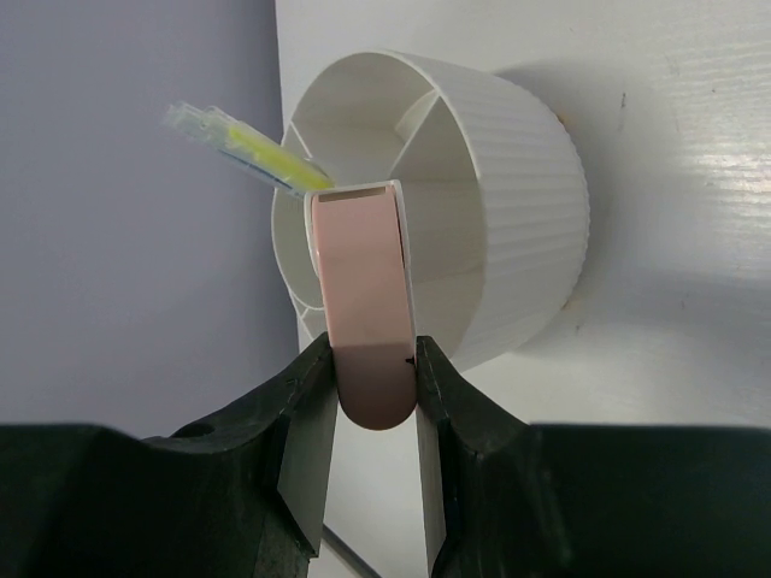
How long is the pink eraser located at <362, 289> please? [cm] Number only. 6.7
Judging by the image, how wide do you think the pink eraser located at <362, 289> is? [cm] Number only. 2.3
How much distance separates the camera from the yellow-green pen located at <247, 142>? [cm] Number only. 15.2
